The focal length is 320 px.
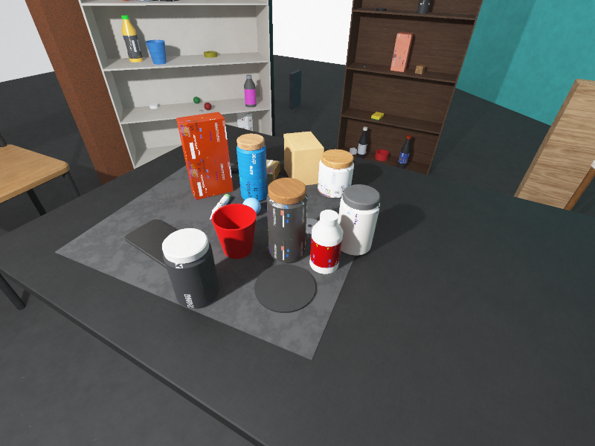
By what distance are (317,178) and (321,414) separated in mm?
541

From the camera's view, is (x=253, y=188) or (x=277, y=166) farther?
(x=277, y=166)

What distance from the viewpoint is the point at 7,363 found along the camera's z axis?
43.64 inches

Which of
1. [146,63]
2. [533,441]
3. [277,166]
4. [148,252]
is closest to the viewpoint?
[533,441]

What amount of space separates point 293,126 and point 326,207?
2262mm

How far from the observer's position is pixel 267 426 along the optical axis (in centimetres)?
38.3

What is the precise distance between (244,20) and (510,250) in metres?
1.674

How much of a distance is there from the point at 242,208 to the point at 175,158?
1.382ft

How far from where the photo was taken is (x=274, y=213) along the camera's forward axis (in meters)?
0.526

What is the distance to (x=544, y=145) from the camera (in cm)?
157.8

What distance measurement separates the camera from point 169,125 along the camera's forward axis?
72.80 inches

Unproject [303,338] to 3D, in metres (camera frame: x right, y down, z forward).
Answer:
(0.009, 0.171, 0.474)

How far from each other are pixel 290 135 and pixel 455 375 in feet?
2.015

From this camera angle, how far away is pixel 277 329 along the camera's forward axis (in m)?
0.484

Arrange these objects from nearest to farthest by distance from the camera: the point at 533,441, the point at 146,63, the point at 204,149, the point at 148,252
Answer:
the point at 533,441, the point at 148,252, the point at 204,149, the point at 146,63

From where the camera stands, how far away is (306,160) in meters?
0.766

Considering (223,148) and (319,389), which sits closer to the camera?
(319,389)

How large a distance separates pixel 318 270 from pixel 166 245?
25.9 cm

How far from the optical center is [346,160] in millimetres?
717

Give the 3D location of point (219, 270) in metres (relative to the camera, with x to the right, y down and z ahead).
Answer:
(-0.140, 0.086, 0.575)

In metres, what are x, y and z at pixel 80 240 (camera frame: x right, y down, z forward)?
(-0.427, 0.034, 0.630)

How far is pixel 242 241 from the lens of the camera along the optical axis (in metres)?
0.570

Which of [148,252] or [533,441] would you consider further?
[148,252]
